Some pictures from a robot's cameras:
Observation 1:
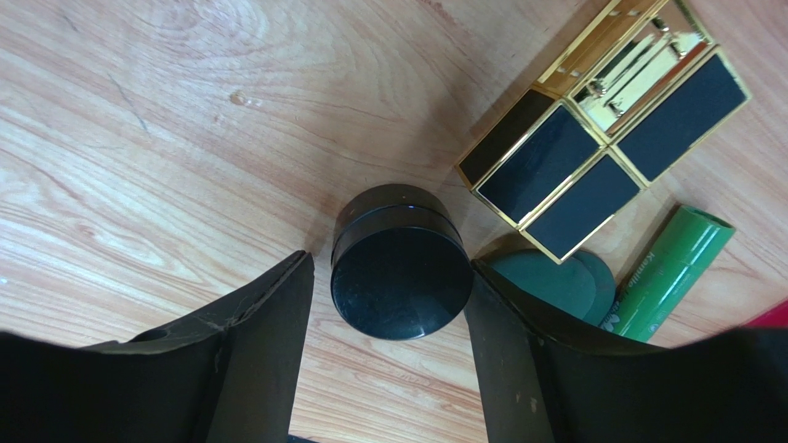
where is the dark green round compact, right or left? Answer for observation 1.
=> right
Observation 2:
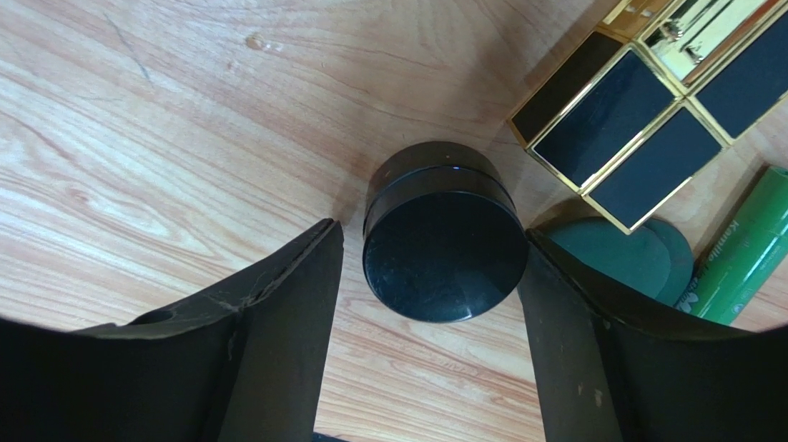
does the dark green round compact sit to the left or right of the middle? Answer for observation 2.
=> right
